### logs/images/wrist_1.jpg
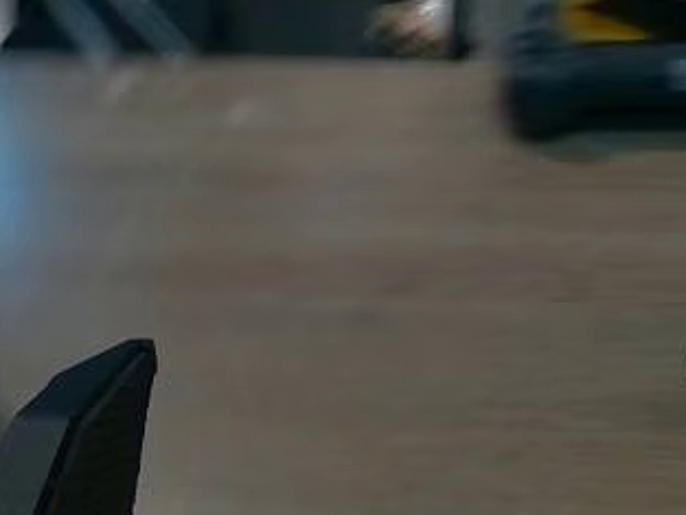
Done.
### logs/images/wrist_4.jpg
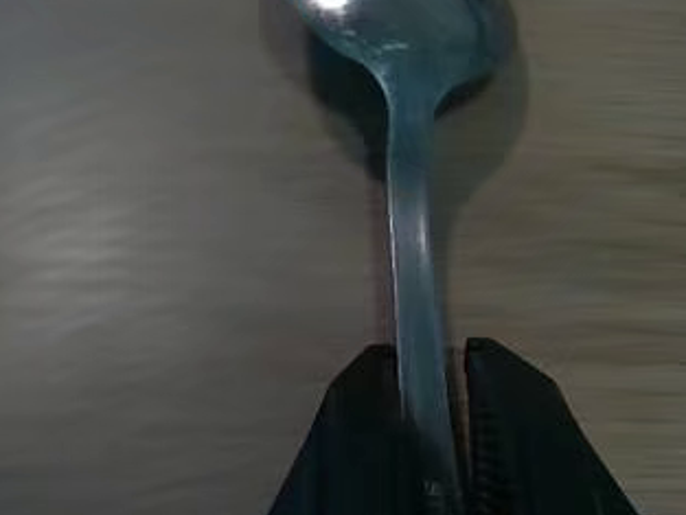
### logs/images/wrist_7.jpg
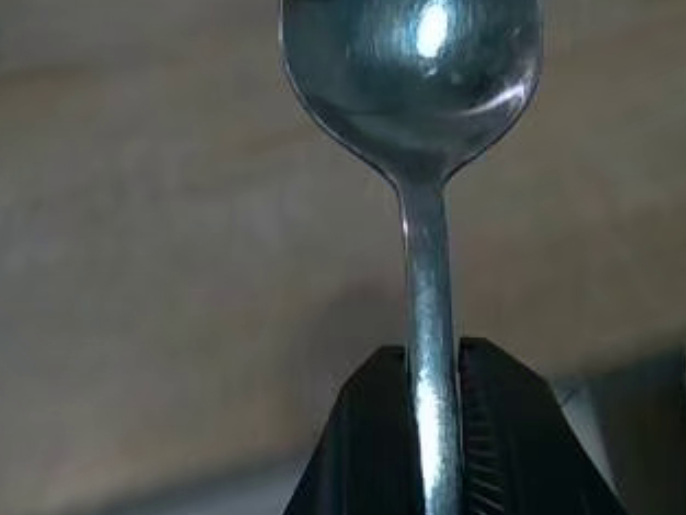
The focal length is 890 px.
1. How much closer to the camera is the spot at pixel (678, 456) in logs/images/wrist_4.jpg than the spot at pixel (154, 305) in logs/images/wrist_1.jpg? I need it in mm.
266
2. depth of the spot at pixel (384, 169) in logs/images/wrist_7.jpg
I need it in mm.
123
